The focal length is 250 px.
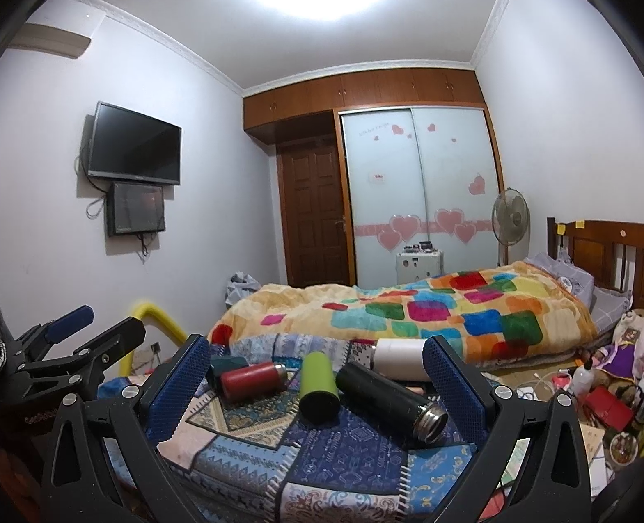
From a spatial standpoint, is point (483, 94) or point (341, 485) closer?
point (341, 485)

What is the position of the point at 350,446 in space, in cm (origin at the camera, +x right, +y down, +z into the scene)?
(4.2, 25.6, 28.3)

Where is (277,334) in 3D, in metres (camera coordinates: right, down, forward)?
(-0.141, 0.229, 0.771)

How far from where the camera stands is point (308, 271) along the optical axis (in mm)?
3125

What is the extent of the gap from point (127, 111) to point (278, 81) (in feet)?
5.853

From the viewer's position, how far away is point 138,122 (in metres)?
1.039

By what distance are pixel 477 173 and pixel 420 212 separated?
69.3cm

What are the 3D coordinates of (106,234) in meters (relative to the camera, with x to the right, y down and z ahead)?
(-1.138, -0.153, 0.977)

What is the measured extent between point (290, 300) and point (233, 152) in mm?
1875

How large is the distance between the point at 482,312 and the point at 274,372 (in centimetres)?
76.0

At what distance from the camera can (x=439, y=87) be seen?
6.101 ft

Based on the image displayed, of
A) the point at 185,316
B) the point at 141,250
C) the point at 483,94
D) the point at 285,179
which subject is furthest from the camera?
the point at 285,179

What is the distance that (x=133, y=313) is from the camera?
3.675ft

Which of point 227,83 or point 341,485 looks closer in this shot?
point 341,485

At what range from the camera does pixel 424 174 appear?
2.074 meters

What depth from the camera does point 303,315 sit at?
0.851 m

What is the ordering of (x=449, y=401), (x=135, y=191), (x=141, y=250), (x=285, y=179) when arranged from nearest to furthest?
(x=449, y=401) < (x=135, y=191) < (x=141, y=250) < (x=285, y=179)

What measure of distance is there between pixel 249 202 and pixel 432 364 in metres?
2.671

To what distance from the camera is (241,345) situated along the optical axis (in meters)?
0.809

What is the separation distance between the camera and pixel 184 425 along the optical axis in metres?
0.320

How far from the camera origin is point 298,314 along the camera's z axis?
0.869 metres

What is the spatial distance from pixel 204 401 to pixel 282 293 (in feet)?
2.326

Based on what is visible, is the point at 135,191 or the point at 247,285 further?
the point at 247,285
